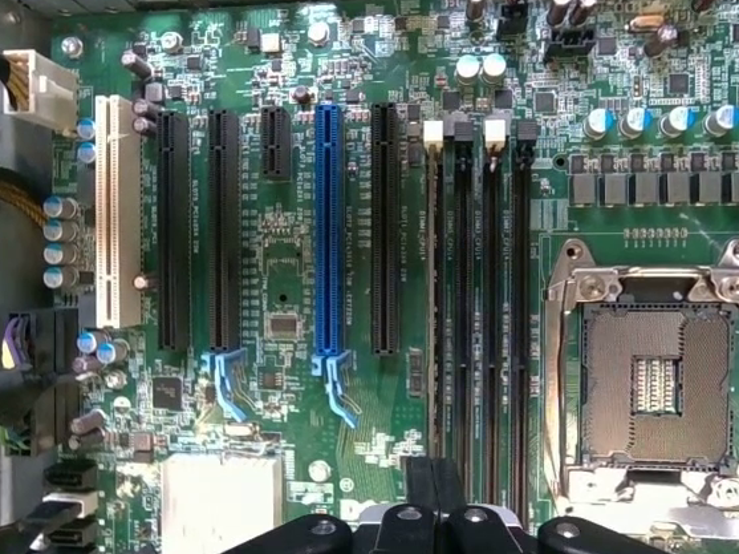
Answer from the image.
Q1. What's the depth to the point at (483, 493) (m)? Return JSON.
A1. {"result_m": 0.188}

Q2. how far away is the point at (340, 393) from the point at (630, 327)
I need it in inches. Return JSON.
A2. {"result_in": 4.2}

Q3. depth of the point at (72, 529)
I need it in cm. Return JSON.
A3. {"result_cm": 20.6}

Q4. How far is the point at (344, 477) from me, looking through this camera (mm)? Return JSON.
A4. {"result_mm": 198}

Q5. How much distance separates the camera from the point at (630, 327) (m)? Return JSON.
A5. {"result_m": 0.181}

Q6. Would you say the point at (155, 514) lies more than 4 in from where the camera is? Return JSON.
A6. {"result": true}

